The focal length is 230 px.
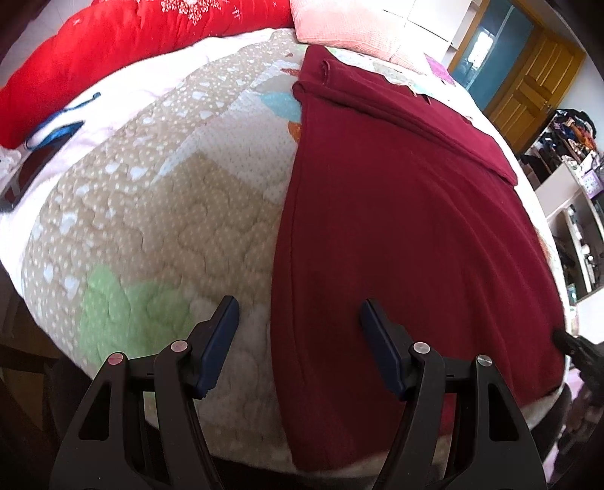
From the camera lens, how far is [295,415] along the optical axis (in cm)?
9.2

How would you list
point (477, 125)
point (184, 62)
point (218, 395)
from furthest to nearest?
1. point (477, 125)
2. point (184, 62)
3. point (218, 395)

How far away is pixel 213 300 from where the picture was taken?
11.8 centimetres

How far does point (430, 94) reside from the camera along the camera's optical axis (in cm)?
39.3

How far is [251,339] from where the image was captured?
114mm

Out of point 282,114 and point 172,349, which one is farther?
point 282,114

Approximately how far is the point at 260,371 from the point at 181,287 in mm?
62

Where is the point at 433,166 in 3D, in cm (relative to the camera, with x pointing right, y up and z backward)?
(14.2, 8.5, -20.5)

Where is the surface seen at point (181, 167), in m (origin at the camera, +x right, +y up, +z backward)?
(-0.087, 0.059, -0.150)

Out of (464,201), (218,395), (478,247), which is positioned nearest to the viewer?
(218,395)

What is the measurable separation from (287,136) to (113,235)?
159 mm

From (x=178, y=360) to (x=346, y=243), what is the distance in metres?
0.11

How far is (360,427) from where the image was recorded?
0.09 metres

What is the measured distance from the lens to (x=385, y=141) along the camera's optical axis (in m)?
0.21

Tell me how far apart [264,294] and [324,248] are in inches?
1.70

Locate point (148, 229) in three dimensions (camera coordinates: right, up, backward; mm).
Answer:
(-93, 11, -124)

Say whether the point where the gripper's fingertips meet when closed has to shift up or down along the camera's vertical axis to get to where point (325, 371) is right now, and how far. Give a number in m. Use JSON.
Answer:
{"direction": "down", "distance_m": 0.028}

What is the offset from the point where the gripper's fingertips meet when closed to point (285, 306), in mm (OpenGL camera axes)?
(-6, 4, 13)

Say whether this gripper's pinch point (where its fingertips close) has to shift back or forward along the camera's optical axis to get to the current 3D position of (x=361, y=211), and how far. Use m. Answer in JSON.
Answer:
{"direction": "forward", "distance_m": 0.025}

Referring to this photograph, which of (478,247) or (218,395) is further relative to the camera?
(478,247)

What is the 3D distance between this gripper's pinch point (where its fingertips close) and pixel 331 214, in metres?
0.06

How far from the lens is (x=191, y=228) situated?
0.13 meters

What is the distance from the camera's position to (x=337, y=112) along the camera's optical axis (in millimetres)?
216

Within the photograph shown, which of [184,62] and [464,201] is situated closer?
[464,201]

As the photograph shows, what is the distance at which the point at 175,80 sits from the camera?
0.755 ft

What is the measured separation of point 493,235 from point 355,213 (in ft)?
0.52

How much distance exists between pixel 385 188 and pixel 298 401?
15.9 cm
